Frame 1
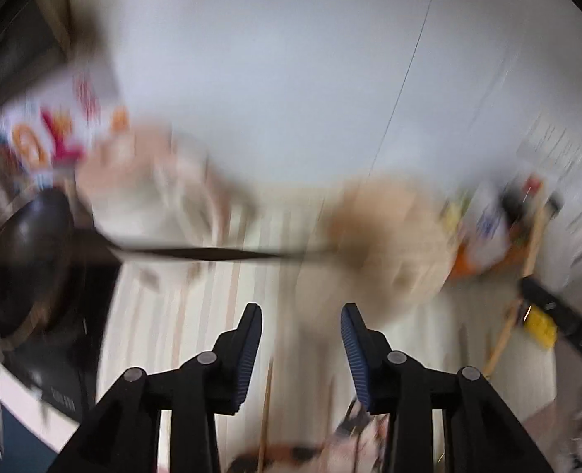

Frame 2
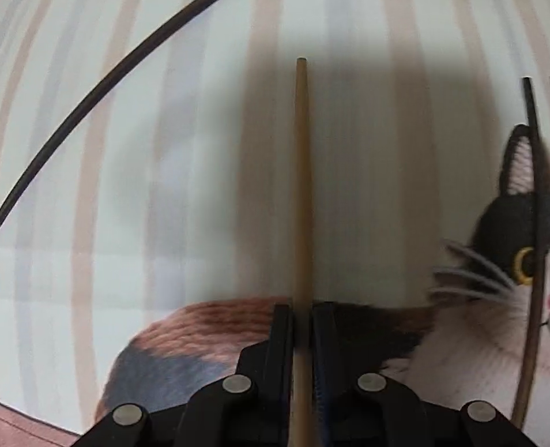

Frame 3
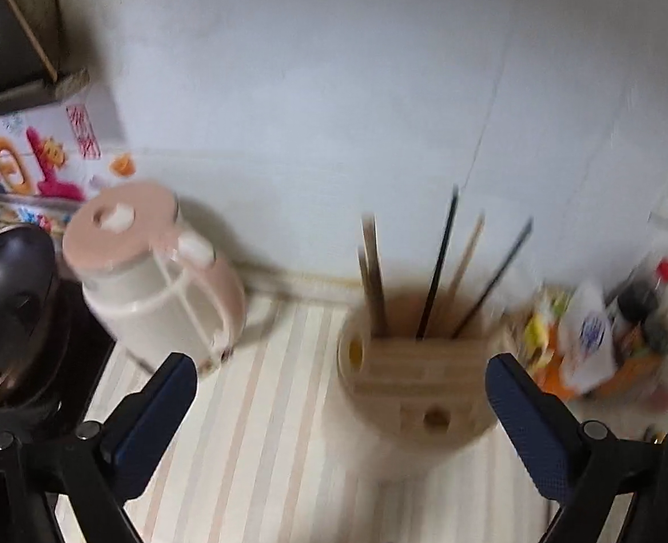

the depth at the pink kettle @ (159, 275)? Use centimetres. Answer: 30.6
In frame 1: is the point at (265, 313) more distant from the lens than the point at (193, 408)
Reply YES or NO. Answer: YES
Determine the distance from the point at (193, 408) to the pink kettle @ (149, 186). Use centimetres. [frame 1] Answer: 24.9
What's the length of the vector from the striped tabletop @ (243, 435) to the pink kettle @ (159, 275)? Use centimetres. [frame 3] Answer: 23.3
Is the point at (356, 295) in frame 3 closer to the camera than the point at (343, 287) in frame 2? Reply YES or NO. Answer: NO
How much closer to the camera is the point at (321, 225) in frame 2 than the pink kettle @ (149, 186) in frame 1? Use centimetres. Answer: 10.6
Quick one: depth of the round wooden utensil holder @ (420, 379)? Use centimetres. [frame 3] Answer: 25.2
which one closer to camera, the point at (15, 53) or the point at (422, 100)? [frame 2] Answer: point at (422, 100)
